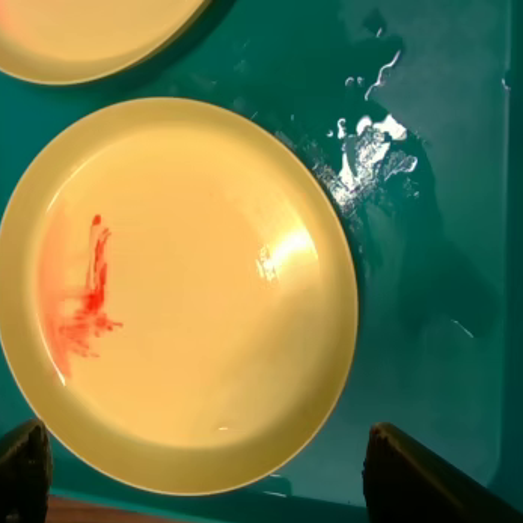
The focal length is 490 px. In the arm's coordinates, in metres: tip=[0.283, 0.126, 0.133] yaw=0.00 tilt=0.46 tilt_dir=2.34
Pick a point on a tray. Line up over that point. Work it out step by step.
Tray: pixel (409, 91)
Spot straight below the gripper: (303, 318)
Gap right in the image ≈ 0.040 m
Gap up in the image ≈ 0.097 m
Image right, in the arm's axes = (cos(yaw), sin(yaw)) = (cos(0.00), sin(0.00)) = (1.000, 0.000)
Image up, in the arm's axes = (-sin(yaw), cos(yaw)) = (0.000, 1.000)
Move = gap right × image right + gap up × image up = 0.040 × (1.000, 0.000) + 0.097 × (0.000, 1.000) = (0.040, 0.097) m
New position = tip + move = (0.283, 0.126) + (0.040, 0.097) = (0.323, 0.223) m
Distance to move = √(0.040² + 0.097²) = 0.105 m
Lined up before the move (within 0.02 m)? 0.105 ≥ 0.02, so no
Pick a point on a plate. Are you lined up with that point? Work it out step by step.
Plate: pixel (174, 279)
Spot straight below the gripper: (303, 318)
Gap right in the image ≈ -0.064 m
Gap up in the image ≈ 0.014 m
Image right, in the arm's axes = (cos(yaw), sin(yaw)) = (cos(0.00), sin(0.00)) = (1.000, 0.000)
Image up, in the arm's axes = (-sin(yaw), cos(yaw)) = (0.000, 1.000)
Move = gap right × image right + gap up × image up = -0.064 × (1.000, 0.000) + 0.014 × (0.000, 1.000) = (-0.064, 0.014) m
New position = tip + move = (0.283, 0.126) + (-0.064, 0.014) = (0.219, 0.140) m
Distance to move = √((-0.064)² + 0.014²) = 0.066 m
Lined up (within 0.02 m)? 0.066 ≥ 0.02, so no
